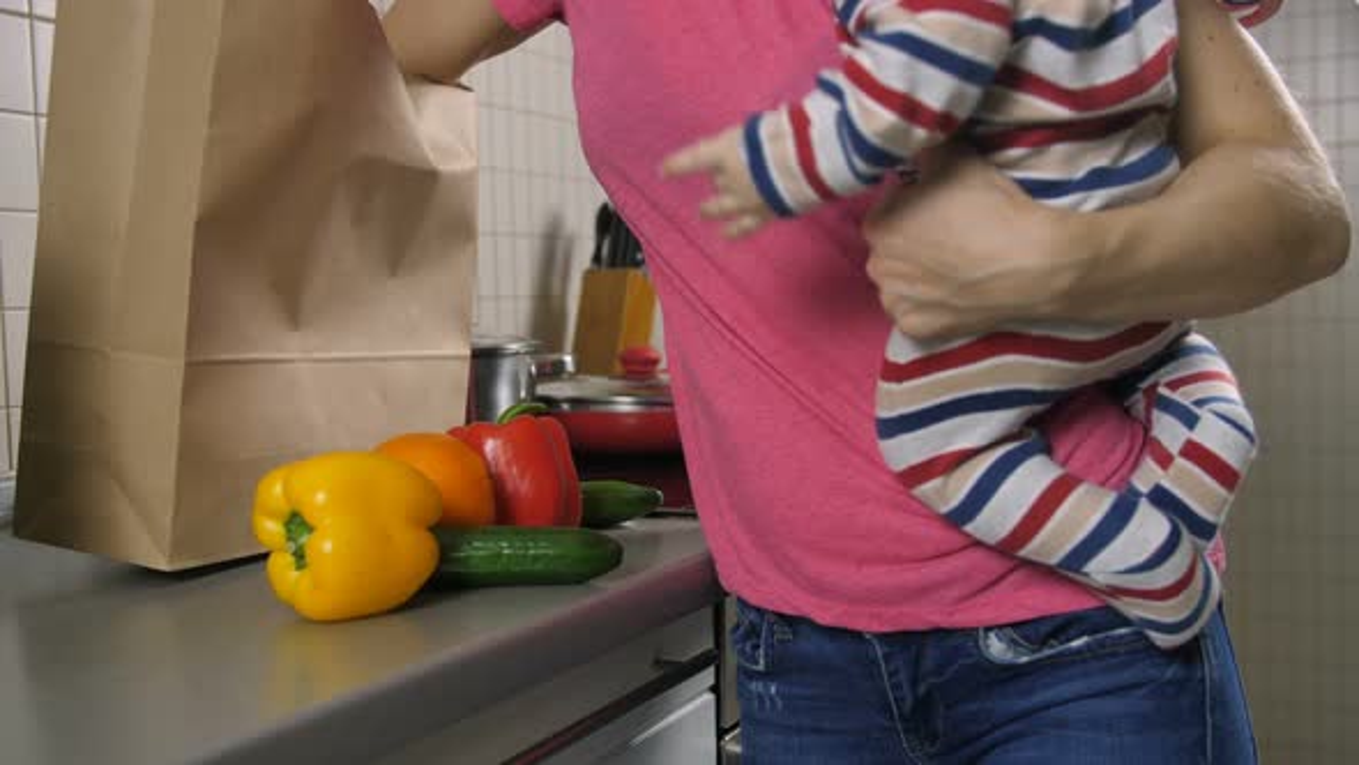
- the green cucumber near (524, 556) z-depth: 1.2 m
